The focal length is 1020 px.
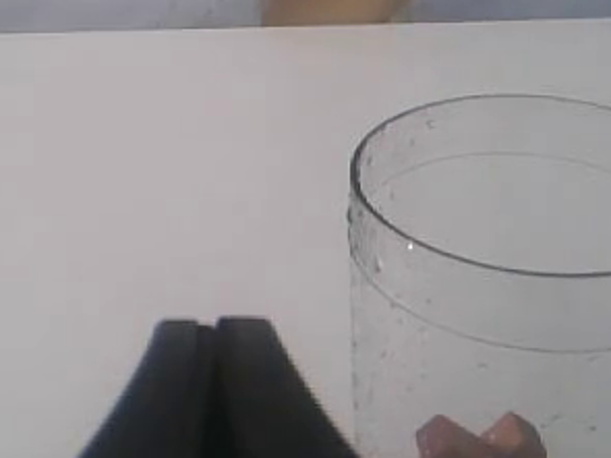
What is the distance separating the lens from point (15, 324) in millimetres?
432

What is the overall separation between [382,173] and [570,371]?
66 millimetres

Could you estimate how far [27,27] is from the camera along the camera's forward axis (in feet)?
2.342

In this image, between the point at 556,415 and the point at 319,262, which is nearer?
the point at 556,415

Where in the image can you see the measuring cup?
[535,276]

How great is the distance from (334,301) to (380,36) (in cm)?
29.2

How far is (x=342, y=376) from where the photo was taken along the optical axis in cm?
41.0

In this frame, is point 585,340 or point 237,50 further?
point 237,50

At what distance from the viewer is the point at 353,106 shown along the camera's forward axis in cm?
60.2

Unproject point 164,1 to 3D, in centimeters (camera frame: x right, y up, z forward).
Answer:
(-9.9, 16.2, 70.8)

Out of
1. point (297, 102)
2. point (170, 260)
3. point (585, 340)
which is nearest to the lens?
point (585, 340)

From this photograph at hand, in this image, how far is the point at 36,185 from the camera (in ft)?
1.725

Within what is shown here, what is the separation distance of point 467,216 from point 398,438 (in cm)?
6.8

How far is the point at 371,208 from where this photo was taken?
0.251 meters

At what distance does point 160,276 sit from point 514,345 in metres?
0.243

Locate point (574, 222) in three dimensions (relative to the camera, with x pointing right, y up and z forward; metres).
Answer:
(0.077, 0.003, 0.310)

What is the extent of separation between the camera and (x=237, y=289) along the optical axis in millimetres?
455

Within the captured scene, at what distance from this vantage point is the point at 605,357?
24.7 cm
